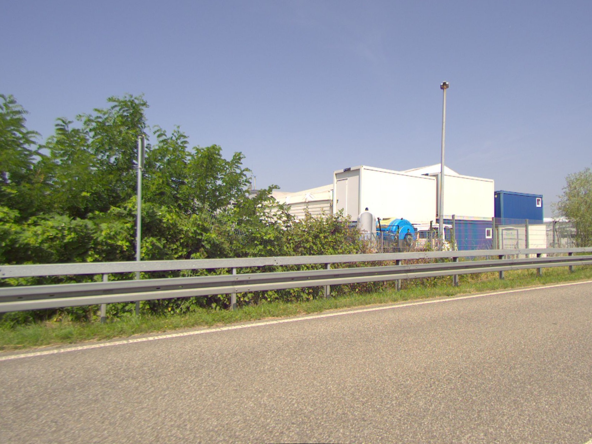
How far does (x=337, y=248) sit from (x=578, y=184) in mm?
15779

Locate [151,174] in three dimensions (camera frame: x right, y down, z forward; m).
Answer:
(-3.53, -1.12, 9.07)

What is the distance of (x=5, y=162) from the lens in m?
6.48

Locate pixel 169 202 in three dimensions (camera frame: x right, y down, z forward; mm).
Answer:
(-3062, -450, 8952)

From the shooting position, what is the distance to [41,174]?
760 cm

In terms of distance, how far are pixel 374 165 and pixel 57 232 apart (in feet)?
51.6

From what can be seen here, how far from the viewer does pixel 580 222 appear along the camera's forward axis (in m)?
17.0

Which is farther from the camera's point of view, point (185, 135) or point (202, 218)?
point (185, 135)

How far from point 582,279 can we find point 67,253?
12.7 meters

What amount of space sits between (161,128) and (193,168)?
4.69ft

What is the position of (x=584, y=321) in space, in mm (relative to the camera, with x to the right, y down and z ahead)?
(4544, 1513, 5588)

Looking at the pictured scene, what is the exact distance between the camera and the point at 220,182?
30.0 feet

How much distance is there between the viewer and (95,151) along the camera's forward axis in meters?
8.24

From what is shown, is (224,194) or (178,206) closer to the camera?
(178,206)

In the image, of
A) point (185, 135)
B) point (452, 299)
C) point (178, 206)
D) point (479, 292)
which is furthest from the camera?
point (185, 135)

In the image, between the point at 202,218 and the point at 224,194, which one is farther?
the point at 224,194

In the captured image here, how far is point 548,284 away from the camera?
9.20 meters

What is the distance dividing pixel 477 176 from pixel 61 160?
958 inches

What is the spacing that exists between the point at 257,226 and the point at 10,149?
4.97m

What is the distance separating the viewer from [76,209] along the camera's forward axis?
788 centimetres

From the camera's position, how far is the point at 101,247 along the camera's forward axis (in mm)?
6794

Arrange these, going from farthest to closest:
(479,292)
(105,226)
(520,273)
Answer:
1. (520,273)
2. (479,292)
3. (105,226)

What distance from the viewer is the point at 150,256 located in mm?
7144
